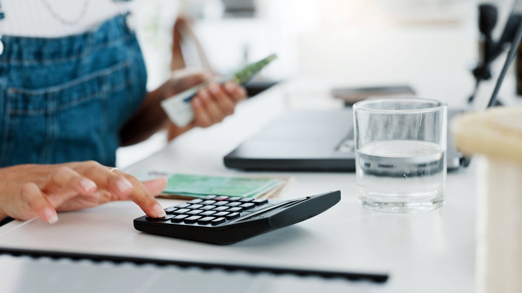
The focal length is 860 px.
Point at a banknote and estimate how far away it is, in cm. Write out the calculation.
Pixel: (219, 186)
Edges: (167, 185), (282, 184)
Apparent size = sqrt((282 - 167)^2 + (185 - 184)^2) = 115 px
True size: about 12.1 cm
Depth = focal length * true size / apparent size = 860 * 12.1 / 115 = 90.5 cm
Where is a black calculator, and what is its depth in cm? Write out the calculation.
Pixel: (233, 216)
Edges: (135, 228), (339, 200)
Apparent size = sqrt((339 - 135)^2 + (228 - 200)^2) = 206 px
True size: about 18.0 cm
Depth = focal length * true size / apparent size = 860 * 18.0 / 206 = 75.1 cm
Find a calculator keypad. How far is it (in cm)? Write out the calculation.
Pixel: (213, 210)
Edges: (150, 218), (270, 204)
Apparent size = sqrt((270 - 150)^2 + (218 - 204)^2) = 121 px
True size: about 10.9 cm
Depth = focal length * true size / apparent size = 860 * 10.9 / 121 = 77.5 cm
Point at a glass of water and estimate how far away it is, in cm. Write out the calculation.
Pixel: (400, 153)
Edges: (398, 98), (402, 211)
Apparent size = sqrt((402 - 398)^2 + (211 - 98)^2) = 113 px
True size: about 10.6 cm
Depth = focal length * true size / apparent size = 860 * 10.6 / 113 = 80.7 cm
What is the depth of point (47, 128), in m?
1.174
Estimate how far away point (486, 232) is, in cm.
56.4
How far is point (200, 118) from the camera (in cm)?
119.4
